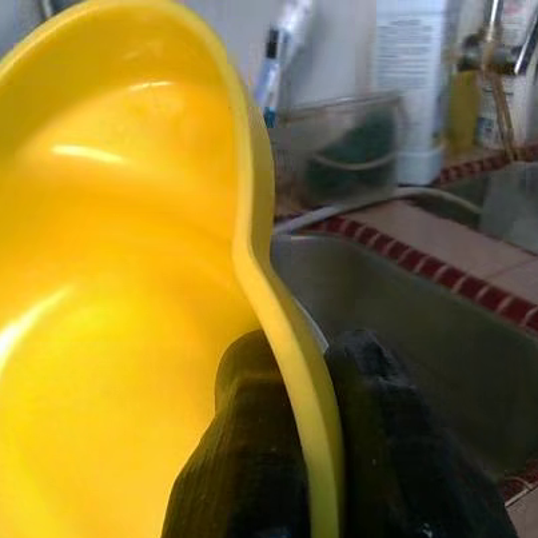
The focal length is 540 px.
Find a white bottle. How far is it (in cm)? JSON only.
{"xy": [417, 30], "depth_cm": 49.3}
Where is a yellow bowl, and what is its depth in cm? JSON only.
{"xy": [58, 259], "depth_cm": 13.6}
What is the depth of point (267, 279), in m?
0.067
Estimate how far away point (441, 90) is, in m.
0.523
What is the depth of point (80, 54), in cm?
10.4
